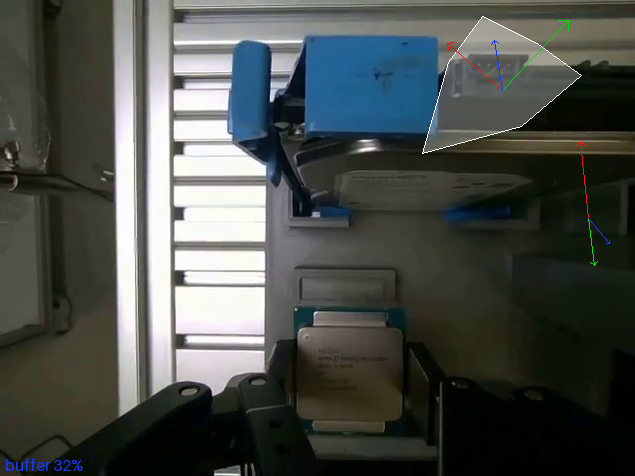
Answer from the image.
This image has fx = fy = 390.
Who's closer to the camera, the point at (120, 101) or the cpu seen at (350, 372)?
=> Pretty sure it's the cpu seen at (350, 372).
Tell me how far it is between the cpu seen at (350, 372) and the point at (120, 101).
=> My estimate is 0.213 m.
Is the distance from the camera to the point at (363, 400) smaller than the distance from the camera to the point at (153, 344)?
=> Yes
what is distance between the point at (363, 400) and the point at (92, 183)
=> They're about 1.127 m apart.
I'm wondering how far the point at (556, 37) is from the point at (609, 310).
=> Roughly 0.175 m.
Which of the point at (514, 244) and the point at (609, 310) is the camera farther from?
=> The point at (514, 244) is further.
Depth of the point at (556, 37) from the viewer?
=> Estimated at 0.230 m.
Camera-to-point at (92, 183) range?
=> Its depth is about 1.052 m.
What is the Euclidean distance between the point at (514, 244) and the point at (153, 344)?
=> Roughly 0.229 m in a straight line.
